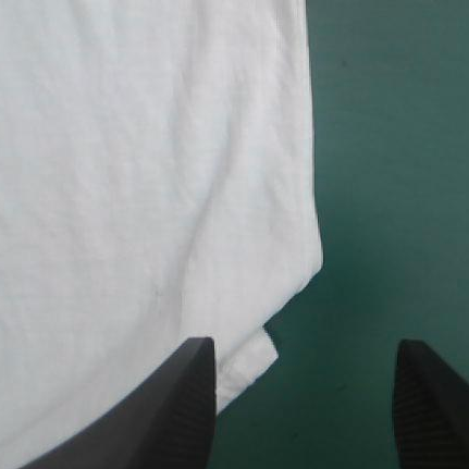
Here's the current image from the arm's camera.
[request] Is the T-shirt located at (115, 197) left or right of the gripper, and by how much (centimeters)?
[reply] 8.6 left
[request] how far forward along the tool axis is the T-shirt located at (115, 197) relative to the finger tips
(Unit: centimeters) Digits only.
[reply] 13.5
